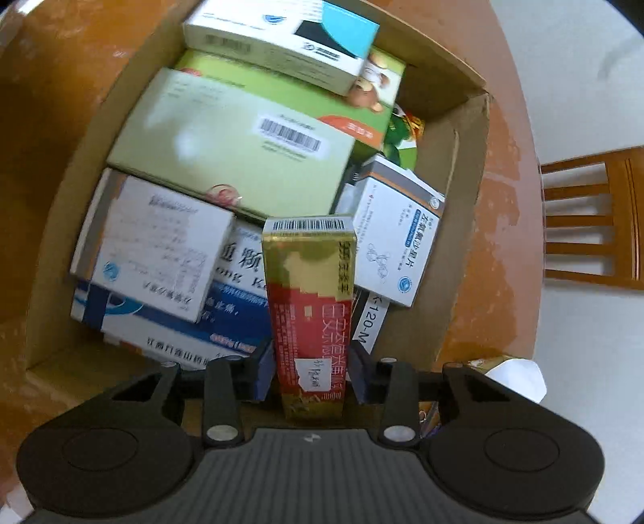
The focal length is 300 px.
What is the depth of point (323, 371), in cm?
13.3
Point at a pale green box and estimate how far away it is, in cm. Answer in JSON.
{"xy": [226, 136], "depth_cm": 14.3}
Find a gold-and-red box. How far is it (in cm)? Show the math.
Position in the image: (310, 306)
Edges: (271, 321), (350, 317)
Size in the image = sqrt((350 - 271)**2 + (321 - 317)**2) = 79 px
Actual size ~ 3.2 cm
Distance from the camera = focal length * actual size / size in the image = 300 * 3.2 / 79 = 12.2 cm
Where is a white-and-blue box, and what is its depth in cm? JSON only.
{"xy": [398, 241], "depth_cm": 17.8}
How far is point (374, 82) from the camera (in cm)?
16.6
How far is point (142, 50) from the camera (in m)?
0.10
